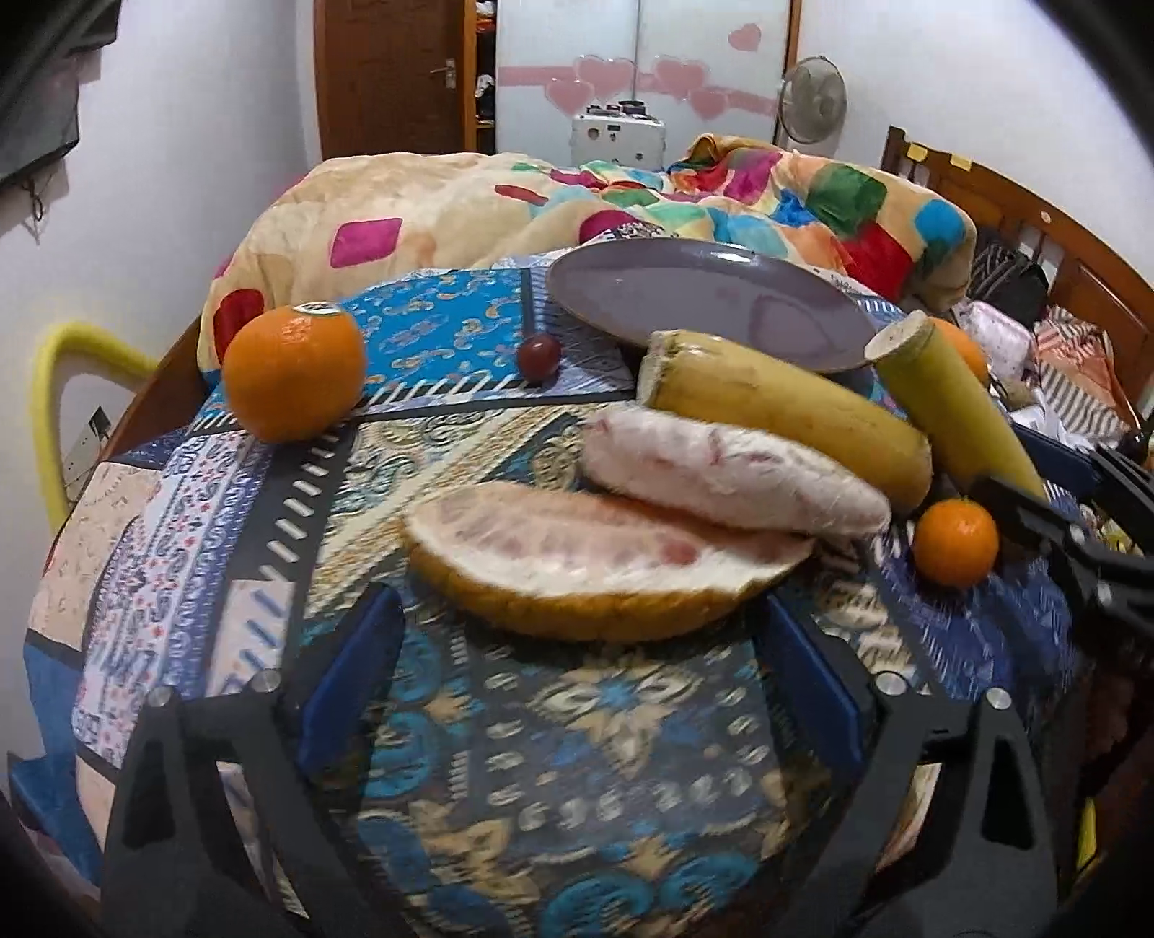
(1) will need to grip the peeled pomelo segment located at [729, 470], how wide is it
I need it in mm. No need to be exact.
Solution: 24mm
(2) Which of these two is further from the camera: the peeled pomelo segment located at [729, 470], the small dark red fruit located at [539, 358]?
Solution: The small dark red fruit
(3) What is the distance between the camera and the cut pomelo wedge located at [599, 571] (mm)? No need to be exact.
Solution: 99mm
